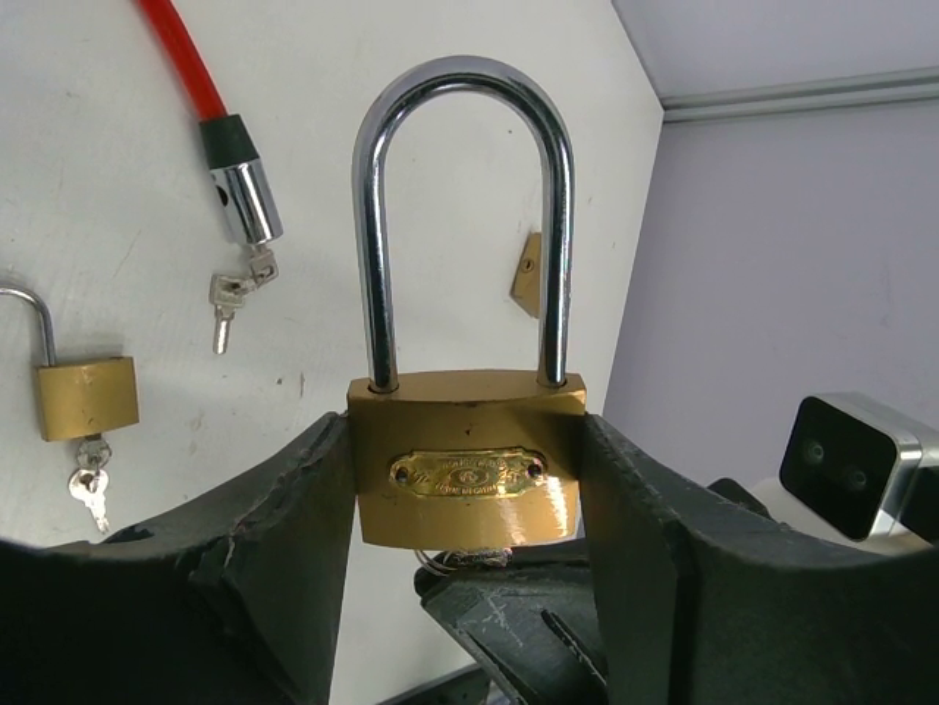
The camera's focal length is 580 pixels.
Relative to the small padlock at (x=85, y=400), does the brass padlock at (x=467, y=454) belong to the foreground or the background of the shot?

the foreground

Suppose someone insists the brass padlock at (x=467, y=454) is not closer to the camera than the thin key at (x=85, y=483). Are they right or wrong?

wrong

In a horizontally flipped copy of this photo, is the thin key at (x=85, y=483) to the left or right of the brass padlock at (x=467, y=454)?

right

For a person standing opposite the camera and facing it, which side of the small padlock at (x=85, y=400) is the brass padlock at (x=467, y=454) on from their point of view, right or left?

left

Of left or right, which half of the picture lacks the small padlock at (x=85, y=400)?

right

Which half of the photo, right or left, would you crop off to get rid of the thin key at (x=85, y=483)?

left

